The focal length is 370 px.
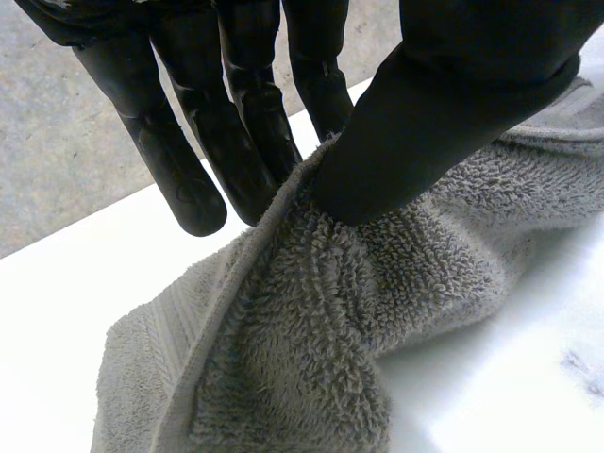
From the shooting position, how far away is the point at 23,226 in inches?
23.87

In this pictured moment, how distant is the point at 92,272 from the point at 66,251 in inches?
5.24

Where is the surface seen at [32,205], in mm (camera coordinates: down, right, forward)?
(-40, -445, 604)

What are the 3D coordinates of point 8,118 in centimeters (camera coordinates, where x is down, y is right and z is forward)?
(-16.9, -44.5, 55.6)

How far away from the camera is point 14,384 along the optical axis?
0.286 meters

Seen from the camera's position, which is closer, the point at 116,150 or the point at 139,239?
the point at 139,239

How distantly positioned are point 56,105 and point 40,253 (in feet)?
0.769

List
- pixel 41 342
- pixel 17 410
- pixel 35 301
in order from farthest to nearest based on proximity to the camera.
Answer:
pixel 35 301 → pixel 41 342 → pixel 17 410

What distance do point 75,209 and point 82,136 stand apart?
0.410ft

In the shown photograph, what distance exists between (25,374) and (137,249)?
0.171 m

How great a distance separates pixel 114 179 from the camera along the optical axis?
65.3 cm

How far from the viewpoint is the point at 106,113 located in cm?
61.7

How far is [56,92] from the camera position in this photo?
1.886ft

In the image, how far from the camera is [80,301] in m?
0.369

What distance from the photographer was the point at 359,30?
2.629 ft

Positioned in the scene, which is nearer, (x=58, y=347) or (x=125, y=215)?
(x=58, y=347)

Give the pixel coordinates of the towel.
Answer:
(321, 341)

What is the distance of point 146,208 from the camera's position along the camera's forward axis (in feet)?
1.848
